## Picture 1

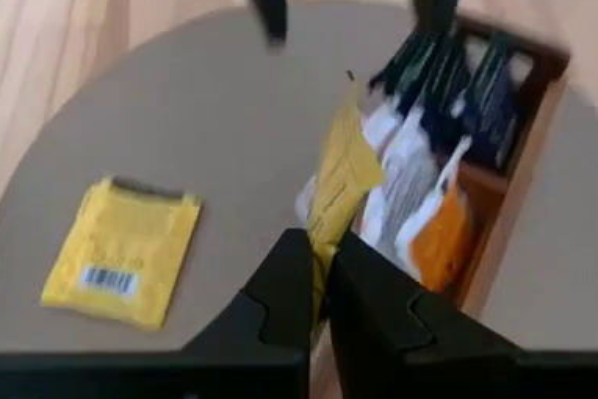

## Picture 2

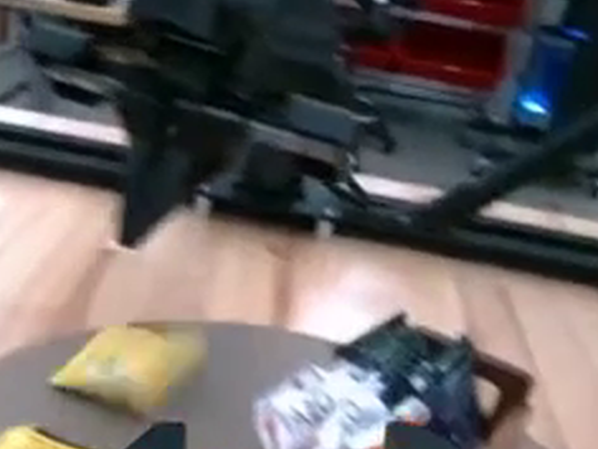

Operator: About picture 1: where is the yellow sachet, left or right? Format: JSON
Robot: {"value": "left"}
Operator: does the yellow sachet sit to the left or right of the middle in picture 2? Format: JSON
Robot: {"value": "left"}
